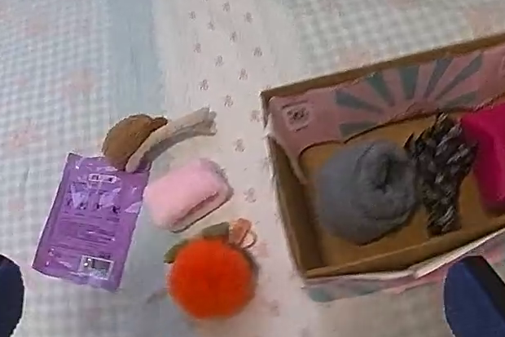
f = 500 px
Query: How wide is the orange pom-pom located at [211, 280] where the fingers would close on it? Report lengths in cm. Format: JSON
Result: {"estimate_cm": 7.9}
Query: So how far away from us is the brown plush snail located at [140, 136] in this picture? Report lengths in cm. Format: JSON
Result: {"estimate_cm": 53.6}
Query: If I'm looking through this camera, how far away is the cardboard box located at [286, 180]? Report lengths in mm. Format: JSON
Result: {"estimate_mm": 416}
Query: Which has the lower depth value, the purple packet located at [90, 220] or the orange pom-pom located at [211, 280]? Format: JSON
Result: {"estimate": "orange pom-pom"}
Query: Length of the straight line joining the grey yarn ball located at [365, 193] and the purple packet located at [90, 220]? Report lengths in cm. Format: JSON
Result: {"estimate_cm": 29.6}
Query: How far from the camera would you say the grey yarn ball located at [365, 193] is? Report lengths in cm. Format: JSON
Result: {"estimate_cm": 40.7}
